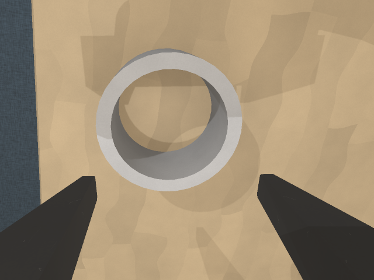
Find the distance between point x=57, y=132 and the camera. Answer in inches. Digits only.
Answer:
8.2
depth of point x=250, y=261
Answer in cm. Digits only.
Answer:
29.0
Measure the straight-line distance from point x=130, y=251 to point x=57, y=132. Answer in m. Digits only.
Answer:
0.142
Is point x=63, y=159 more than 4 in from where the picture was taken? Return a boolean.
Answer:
true
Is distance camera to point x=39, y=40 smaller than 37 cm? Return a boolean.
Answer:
true
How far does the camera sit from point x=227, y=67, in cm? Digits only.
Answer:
20.7
